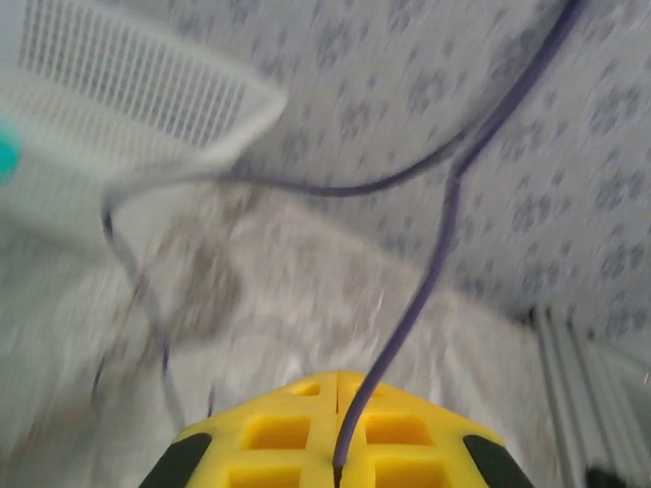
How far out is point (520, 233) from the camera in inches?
18.63

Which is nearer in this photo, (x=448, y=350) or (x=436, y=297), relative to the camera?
(x=448, y=350)

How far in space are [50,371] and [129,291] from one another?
74 mm

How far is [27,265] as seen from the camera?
0.883 feet

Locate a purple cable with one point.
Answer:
[407, 315]

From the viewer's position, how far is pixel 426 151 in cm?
46.4

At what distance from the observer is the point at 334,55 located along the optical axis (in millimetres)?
445

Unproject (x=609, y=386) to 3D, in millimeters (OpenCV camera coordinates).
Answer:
(297, 151, 420)

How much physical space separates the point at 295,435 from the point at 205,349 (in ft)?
0.721

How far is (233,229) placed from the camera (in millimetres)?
384

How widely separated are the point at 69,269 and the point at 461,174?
39.5 centimetres

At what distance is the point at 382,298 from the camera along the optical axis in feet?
1.285

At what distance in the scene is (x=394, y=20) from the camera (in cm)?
41.2

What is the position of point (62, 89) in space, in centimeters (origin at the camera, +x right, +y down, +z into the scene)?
(-29.8, -17.2, 43.9)

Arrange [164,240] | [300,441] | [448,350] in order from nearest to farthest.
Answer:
[300,441], [164,240], [448,350]

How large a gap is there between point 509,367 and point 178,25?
53.6 centimetres

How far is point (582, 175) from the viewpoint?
42.5 cm

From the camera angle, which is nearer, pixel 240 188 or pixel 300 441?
pixel 300 441
